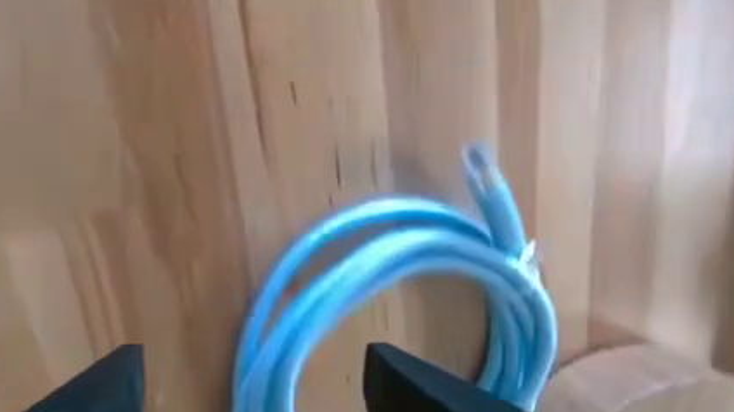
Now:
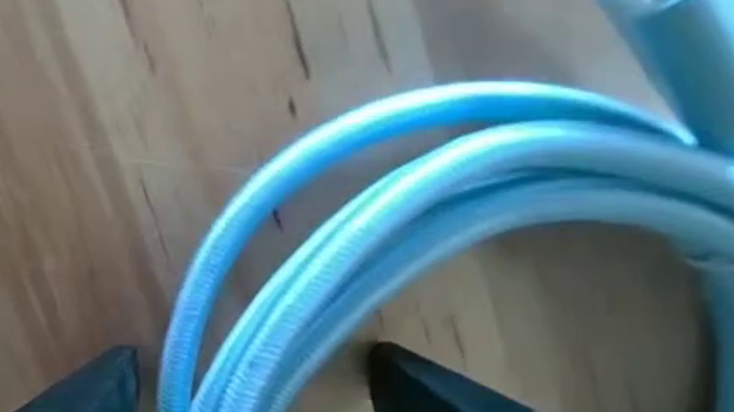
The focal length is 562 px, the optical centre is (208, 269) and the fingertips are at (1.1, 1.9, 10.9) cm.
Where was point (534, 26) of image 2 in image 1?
[436, 174]
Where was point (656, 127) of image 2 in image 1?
[481, 228]
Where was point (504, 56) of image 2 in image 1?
[424, 184]
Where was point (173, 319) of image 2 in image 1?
[256, 304]
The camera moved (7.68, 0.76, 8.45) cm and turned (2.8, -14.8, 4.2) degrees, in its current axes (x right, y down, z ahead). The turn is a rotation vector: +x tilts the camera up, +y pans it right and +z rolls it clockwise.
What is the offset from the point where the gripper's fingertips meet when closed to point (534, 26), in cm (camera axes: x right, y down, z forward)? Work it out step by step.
Same point in image 1: (436, 174)
Lens distortion: small
Corrected for the turn = (436, 174) rotated by (-2.8, 14.8, -4.2) degrees = (618, 165)
Parallax in y = 165 - 26 = 139 px
Pixels from centre = 165 - 269 = -104 px
Depth = (focal length * move down - pixels from centre * move ahead) / parallax = (562 * 0.76 - (-104) * 8.45) / 139 = (427.12 - (-878.8)) / 139 = 1305.92 / 139 = 9.4 cm
Right of the camera = (x - centre x) * depth / focal length = (534 - 208) * 9.4 / 562 = 5.5 cm
Down from the camera = (y - centre y) * depth / focal length = (26 - 269) * 9.4 / 562 = -4.1 cm
From the fingertips = (right, down, depth) - fingertips = (5.5, -4.1, 9.4) - (1.1, 1.9, 10.9) = (4.4, -6.0, -1.5) cm
If I closed now, would that point be between the fingertips? no
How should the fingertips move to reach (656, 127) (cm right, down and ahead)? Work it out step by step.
Same point in image 1: (481, 228)
Lens distortion: small
Corrected for the turn = (481, 228) rotated by (-2.8, 14.8, -4.2) degrees = (686, 221)
Parallax in y = 221 - 127 = 94 px
Pixels from centre = 221 - 269 = -48 px
Depth = (focal length * move down - pixels from centre * move ahead) / parallax = (562 * 0.76 - (-48) * 8.45) / 94 = (427.12 - (-405.6)) / 94 = 832.72 / 94 = 8.9 cm
Right of the camera: about 7.2 cm
Down from the camera: about -2.3 cm
From the fingertips = (right, down, depth) - fingertips = (7.2, -2.3, 8.9) - (1.1, 1.9, 10.9) = (6.1, -4.2, -2.0) cm
If I closed now, would that point be between the fingertips? no
